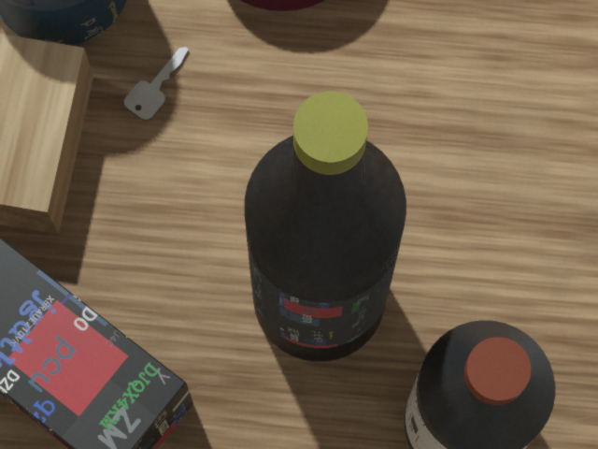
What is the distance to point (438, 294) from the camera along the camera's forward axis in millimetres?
965

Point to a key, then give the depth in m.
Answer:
(151, 91), 0.994 m

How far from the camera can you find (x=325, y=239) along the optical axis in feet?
2.457

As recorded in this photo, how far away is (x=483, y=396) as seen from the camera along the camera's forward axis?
0.784 m

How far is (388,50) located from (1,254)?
0.265 m

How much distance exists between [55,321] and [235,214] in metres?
0.139

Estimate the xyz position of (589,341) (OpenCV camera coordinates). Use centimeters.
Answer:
(16.5, 6.7, 95.8)

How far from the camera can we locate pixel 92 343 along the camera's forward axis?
2.910 ft

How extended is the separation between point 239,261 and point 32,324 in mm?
137

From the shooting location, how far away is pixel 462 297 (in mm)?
965

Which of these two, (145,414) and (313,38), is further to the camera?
(313,38)

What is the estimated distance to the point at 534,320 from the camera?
37.85 inches

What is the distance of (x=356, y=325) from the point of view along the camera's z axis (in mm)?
881

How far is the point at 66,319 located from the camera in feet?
2.922

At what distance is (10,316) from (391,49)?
11.11 inches

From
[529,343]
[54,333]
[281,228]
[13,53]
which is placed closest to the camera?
[281,228]

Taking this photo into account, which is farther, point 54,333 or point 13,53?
point 13,53

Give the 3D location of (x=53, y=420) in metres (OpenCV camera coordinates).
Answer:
(-0.128, 0.102, 0.876)
